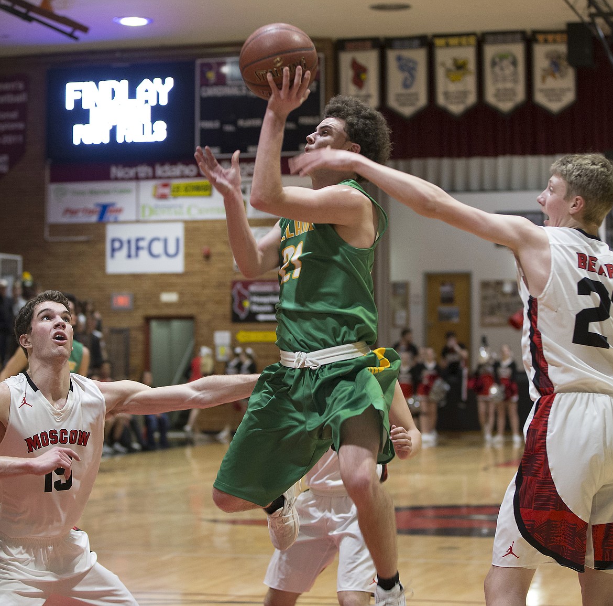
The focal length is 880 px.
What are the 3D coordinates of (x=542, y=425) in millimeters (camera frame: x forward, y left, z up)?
(2760, -737, -381)

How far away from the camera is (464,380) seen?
16.3 meters

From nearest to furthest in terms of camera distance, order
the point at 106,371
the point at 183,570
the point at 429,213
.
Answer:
the point at 429,213, the point at 183,570, the point at 106,371

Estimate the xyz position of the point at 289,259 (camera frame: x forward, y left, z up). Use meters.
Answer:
(3.15, 0.06, 0.16)

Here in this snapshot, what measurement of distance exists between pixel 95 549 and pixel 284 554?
3.14m

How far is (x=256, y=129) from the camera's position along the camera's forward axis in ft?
45.5

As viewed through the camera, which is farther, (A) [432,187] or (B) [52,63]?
(B) [52,63]

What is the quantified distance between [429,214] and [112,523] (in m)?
5.50

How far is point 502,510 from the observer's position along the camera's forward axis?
9.16 ft

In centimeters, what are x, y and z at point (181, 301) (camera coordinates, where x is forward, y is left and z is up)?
(1586, 225, 3)

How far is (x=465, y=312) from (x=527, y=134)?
5.83m

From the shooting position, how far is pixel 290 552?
11.7 ft

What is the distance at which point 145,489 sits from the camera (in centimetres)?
933

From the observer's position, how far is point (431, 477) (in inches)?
400

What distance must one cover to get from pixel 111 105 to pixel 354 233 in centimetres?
509

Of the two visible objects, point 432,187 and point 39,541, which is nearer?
point 432,187

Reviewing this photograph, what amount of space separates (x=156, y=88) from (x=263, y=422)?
8.48 metres

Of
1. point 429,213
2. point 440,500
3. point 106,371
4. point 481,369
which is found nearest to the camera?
point 429,213

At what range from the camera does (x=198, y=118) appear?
13.8m

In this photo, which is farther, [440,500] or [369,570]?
[440,500]

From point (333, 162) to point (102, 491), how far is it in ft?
23.8

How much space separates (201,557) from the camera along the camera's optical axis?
5961 mm

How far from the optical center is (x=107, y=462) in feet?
39.0
